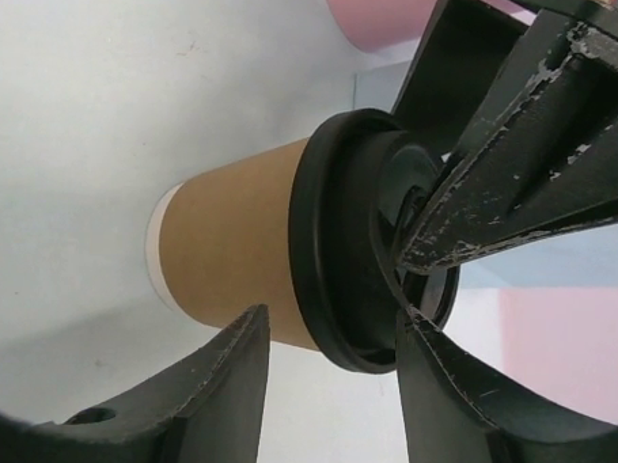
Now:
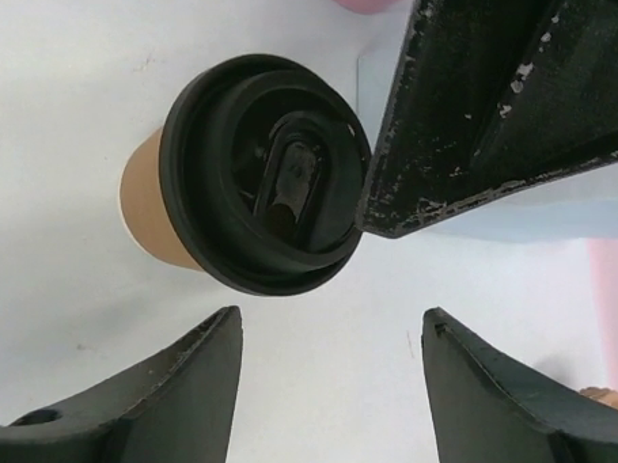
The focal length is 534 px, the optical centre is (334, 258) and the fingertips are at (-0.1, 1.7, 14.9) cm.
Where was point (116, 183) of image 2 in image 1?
[152, 175]
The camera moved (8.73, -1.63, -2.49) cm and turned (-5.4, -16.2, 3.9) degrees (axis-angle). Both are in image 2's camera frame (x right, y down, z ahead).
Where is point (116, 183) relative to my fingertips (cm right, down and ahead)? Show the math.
Same point in image 1: (152, 175)
Lens distortion: small
With the camera's turn undone = (152, 175) rotated by (5.4, 16.2, -3.9) degrees = (301, 135)
Shift in x = 301 − 116 = 185 px
Pixels from centre = 301 − 334 = -33 px
Depth = (focal length × move right − pixels from centre × move ahead) ÷ shift = (534 × 8.73 − (-33) × (-2.49)) ÷ 185 = (4661.82 − 82.17) ÷ 185 = 4579.65 ÷ 185 = 24.8 cm
Right of the camera ≈ -10.3 cm
Down from the camera ≈ -3.5 cm
Offset = (right, down, depth) − fingertips = (-10.3, -3.5, 24.8) − (-0.1, 1.7, 14.9) = (-10.2, -5.2, 9.9) cm
Between the fingers? no
